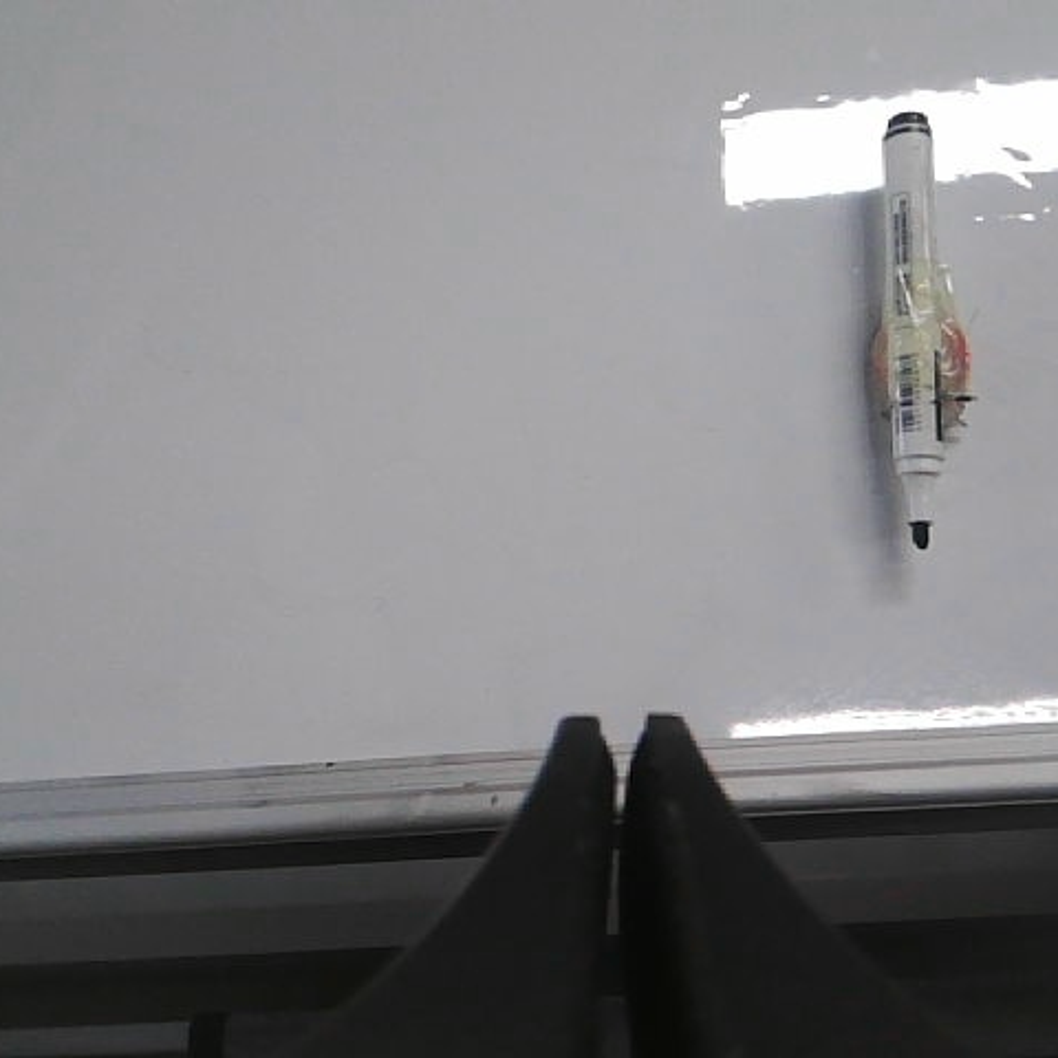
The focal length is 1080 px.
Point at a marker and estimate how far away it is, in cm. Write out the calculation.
Location: (911, 254)
Edges: (900, 113), (925, 547)
Apparent span = √((925 − 900)² + (547 − 113)²) = 435 px
Physical span ≈ 13.7 cm
Distance = focal length × physical span / apparent span = 1080 × 13.7 / 435 = 34.0 cm
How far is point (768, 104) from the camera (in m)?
0.371
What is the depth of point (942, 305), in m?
0.332
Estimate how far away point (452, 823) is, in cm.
30.9
